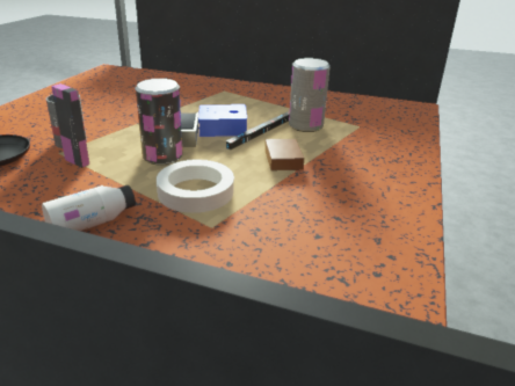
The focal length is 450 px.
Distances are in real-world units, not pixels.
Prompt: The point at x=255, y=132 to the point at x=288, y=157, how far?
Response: about 5.1 inches

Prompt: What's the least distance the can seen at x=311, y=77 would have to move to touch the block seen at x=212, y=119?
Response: about 3.3 inches

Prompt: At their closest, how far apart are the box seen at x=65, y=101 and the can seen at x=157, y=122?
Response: about 3.2 inches

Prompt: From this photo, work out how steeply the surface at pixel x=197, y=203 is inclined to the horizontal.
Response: about 89 deg

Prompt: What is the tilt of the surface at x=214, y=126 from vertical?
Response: about 0 deg

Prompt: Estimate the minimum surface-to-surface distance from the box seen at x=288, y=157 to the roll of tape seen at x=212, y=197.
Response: about 3.0 inches

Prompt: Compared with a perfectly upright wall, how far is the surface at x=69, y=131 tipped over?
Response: about 1 deg

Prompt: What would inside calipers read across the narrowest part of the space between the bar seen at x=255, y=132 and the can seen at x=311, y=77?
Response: about 0.3 inches

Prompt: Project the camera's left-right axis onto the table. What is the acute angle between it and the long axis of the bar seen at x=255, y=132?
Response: about 53 deg

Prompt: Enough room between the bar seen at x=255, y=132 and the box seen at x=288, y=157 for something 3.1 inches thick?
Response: no

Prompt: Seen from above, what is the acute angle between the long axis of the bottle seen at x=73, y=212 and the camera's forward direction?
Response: about 51 deg

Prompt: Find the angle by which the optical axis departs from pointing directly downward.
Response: about 59 deg

